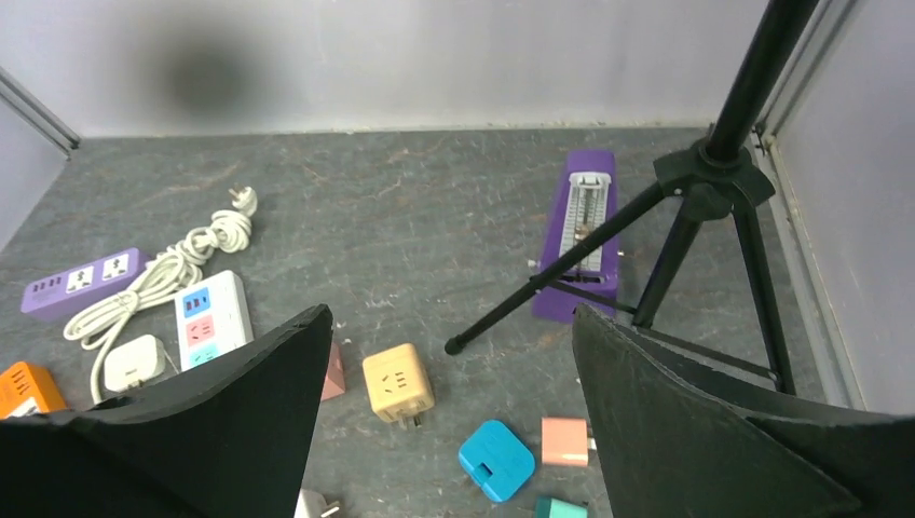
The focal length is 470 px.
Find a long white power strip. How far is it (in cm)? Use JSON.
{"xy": [210, 304], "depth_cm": 56.9}
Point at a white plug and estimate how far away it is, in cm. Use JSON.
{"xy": [135, 362], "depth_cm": 56.0}
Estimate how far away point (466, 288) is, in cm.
56.7
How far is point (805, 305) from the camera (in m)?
0.513
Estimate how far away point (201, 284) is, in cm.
58.7
